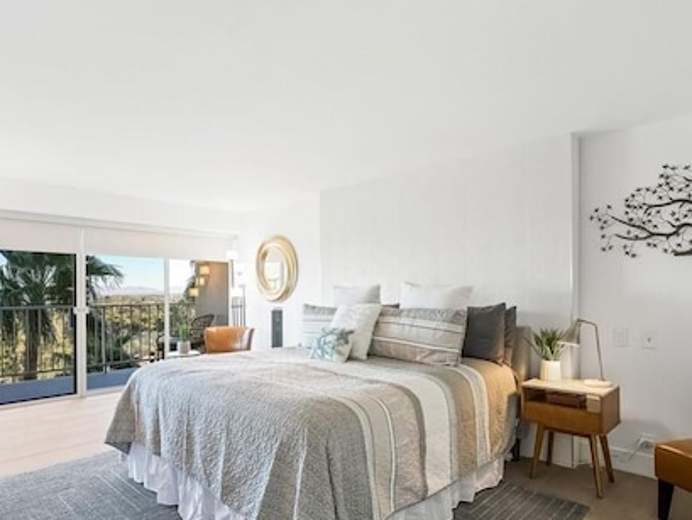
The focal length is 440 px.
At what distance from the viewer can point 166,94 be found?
8.44 ft

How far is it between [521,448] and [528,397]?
60 centimetres

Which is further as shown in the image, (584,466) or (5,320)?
(5,320)

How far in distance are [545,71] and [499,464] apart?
2.32 m

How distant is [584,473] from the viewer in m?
2.87

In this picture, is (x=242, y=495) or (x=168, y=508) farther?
(x=168, y=508)

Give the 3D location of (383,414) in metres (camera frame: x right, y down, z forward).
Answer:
(0.17, 0.70, 1.97)

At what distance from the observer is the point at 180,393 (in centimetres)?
235

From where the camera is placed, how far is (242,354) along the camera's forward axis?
10.7 ft

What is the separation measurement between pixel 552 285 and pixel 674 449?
4.15 feet

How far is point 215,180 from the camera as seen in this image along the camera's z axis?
4.51m

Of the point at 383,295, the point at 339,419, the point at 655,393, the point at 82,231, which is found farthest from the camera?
the point at 82,231

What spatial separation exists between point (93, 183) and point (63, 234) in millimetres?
719

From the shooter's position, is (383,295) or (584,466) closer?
(584,466)

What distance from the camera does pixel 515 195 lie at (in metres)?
3.39

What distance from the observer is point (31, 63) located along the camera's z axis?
7.32ft

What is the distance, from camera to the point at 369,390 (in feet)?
6.99

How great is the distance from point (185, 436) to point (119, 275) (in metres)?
3.87

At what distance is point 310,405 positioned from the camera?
185 centimetres

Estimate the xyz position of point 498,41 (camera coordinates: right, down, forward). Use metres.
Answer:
(0.68, -0.96, 2.05)

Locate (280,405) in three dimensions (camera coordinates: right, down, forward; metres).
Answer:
(-0.29, 0.64, 1.89)

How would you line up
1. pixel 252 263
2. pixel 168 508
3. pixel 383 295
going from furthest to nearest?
pixel 252 263, pixel 383 295, pixel 168 508

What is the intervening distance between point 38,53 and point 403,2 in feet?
5.55
